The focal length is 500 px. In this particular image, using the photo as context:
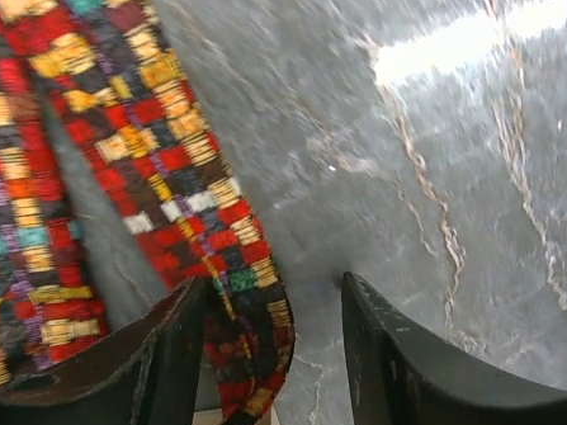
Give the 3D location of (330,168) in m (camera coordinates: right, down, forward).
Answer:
(0.013, -0.012, 0.136)

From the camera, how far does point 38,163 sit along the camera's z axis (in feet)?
0.43

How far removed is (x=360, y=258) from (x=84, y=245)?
0.08 metres

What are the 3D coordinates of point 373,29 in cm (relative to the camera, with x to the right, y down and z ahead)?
(2.2, -4.4, 12.0)

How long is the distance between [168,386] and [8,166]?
7.6 cm

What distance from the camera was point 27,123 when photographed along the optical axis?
127 millimetres

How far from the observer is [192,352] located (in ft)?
0.40

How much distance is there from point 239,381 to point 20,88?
108 mm

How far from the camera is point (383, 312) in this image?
0.355 feet

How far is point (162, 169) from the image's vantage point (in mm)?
132

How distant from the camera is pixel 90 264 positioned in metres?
0.15

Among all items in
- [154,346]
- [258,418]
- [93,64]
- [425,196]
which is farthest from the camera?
[258,418]

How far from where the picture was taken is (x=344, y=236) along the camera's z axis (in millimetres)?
146

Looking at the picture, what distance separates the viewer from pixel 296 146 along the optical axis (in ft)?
0.44

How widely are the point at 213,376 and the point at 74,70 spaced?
4.18 inches

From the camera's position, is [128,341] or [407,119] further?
[407,119]

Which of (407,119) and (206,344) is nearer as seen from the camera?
(407,119)

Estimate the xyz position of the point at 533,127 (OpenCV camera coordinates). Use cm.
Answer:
(6.6, -2.2, 13.2)

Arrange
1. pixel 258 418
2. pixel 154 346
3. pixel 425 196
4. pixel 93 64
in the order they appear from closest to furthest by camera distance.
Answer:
pixel 154 346
pixel 93 64
pixel 425 196
pixel 258 418

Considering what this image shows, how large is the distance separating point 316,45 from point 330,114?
0.058 ft

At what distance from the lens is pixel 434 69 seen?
125 mm

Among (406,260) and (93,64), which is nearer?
(93,64)

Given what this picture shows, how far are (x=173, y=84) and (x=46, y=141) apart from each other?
38 mm
